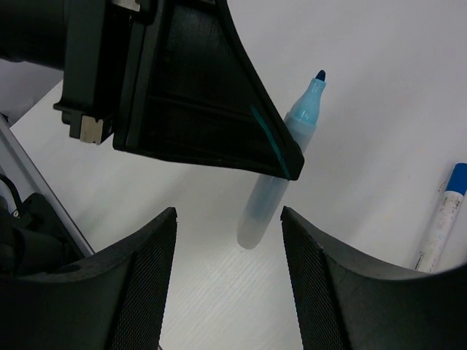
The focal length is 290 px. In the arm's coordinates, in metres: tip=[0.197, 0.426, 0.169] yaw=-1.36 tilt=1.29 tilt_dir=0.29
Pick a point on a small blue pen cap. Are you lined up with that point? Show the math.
Small blue pen cap: at (457, 181)
Spot straight below the gripper: (268, 257)
Offset right in the picture ≈ 0.180 m
Offset up in the picture ≈ 0.059 m
Picture right, in the arm's axes = (cos(yaw), sin(yaw)) = (cos(-1.36), sin(-1.36)) = (0.209, -0.978)
Picture up, in the arm's axes = (-sin(yaw), cos(yaw)) = (0.978, 0.209)
Move = offset right × picture right + offset up × picture up = 0.180 × (0.209, -0.978) + 0.059 × (0.978, 0.209) = (0.095, -0.164) m
Goal = tip + move = (0.197, 0.426) + (0.095, -0.164) = (0.292, 0.262) m
Distance to move = √(0.095² + (-0.164)²) = 0.190 m
Lined up (within 0.02 m)? 0.190 ≥ 0.02, so no
